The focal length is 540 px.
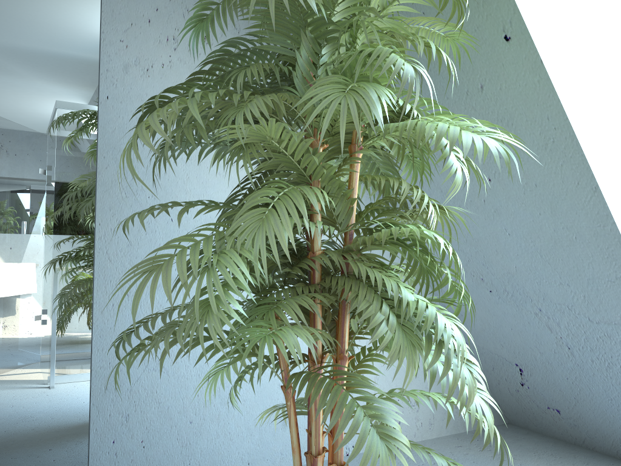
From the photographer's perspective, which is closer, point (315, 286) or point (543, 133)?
point (315, 286)

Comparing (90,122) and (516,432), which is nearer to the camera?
(90,122)

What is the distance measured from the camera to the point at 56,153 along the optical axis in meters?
1.99

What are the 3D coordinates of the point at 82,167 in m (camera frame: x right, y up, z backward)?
(-0.86, 0.25, -2.04)

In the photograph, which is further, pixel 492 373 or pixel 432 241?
pixel 492 373

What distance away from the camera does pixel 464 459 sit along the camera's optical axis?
2506mm

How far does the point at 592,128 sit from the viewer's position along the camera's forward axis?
1734 millimetres

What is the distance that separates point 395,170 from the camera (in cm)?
149

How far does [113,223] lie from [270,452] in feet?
3.88

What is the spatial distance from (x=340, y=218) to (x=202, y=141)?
3.87ft

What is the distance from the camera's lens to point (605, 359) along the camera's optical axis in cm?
219

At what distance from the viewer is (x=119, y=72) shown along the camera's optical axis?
2101 mm

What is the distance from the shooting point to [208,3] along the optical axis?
55.5 inches

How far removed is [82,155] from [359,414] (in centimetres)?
153

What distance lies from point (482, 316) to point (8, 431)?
2.07 meters

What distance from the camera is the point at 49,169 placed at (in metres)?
1.98

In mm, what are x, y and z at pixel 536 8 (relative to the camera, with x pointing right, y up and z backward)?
(681, 676, -1621)

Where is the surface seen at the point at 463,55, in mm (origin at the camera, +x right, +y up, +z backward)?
(518, 600, -1820)

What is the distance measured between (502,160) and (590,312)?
27.7 inches

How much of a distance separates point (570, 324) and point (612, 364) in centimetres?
22

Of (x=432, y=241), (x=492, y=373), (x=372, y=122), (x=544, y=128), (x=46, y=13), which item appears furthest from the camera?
(x=492, y=373)

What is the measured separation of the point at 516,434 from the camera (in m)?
2.88

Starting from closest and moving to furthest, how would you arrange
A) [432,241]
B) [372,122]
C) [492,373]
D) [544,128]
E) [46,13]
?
[372,122] → [432,241] → [544,128] → [46,13] → [492,373]
